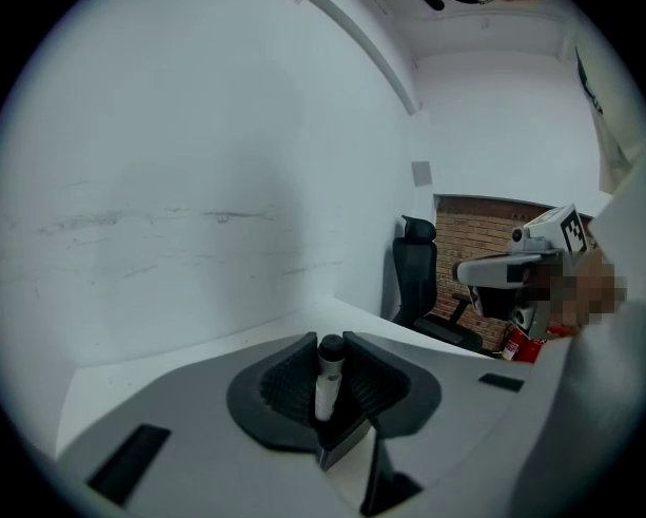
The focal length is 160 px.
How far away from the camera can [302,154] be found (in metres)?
0.40

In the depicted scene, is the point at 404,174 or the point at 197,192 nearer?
the point at 197,192

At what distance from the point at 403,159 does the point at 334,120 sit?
2.462 ft

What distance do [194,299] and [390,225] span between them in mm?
970

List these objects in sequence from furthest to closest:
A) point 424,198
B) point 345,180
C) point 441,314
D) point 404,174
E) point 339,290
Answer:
point 441,314
point 424,198
point 404,174
point 339,290
point 345,180

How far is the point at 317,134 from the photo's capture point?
423 millimetres

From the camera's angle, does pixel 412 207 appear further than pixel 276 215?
Yes

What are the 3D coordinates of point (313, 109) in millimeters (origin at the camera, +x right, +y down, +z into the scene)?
(-32, -468, 386)

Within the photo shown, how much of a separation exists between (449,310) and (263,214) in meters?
1.74

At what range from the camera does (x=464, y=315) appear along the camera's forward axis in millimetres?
1152

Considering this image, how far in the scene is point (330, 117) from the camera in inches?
17.31

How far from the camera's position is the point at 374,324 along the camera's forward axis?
0.45m

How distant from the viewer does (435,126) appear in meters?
0.98

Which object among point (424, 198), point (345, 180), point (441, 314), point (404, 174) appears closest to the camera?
point (345, 180)

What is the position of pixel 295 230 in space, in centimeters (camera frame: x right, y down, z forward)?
(-7.7, -8.0, 44.0)

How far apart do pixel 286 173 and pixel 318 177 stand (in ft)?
0.39

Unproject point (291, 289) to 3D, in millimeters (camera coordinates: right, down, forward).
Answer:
(-95, 92, 467)

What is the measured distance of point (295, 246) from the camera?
449 millimetres

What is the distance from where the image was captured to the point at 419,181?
45.58 inches

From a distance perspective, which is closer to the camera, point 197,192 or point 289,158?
point 197,192

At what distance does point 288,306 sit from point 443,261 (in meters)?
1.48

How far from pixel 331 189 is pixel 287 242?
241 millimetres

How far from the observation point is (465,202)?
3.534 ft
